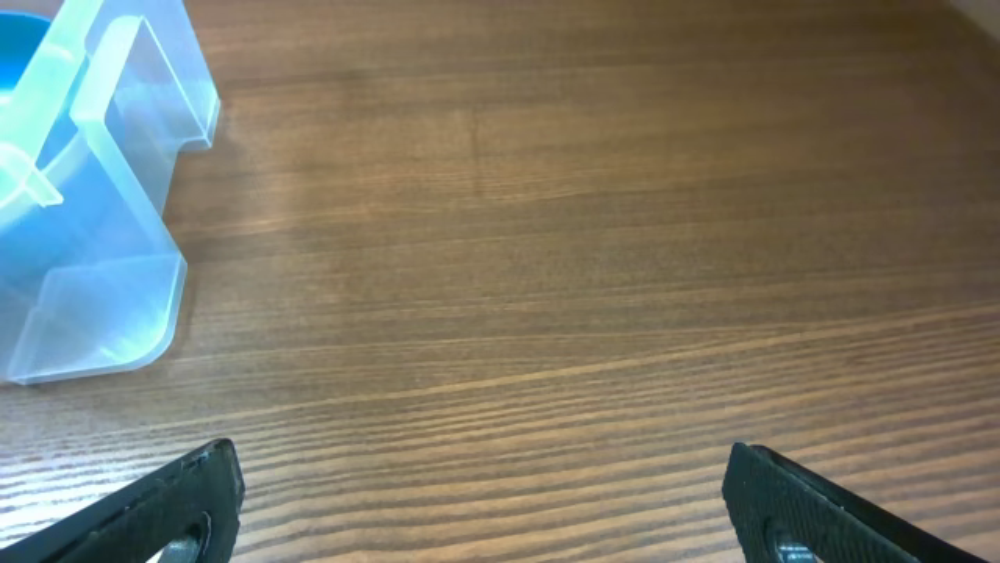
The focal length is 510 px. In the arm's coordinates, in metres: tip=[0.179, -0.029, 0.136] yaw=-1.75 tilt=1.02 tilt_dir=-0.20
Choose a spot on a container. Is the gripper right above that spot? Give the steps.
Container: at (110, 99)
Going straight down, the gripper lands at: (483, 552)
Offset right in the picture ≈ -0.177 m
Offset up in the picture ≈ 0.175 m
Picture right, in the arm's axes = (cos(yaw), sin(yaw)) = (cos(-1.75), sin(-1.75)) = (-0.178, -0.984)
Picture up, in the arm's axes = (-sin(yaw), cos(yaw)) = (0.984, -0.178)
Move = offset right × picture right + offset up × picture up = -0.177 × (-0.178, -0.984) + 0.175 × (0.984, -0.178) = (0.204, 0.143) m
Target = tip + move = (0.179, -0.029) + (0.204, 0.143) = (0.383, 0.114) m
Distance to move = √(0.204² + 0.143²) = 0.249 m
Lined up (within 0.02 m)? 0.249 ≥ 0.02, so no
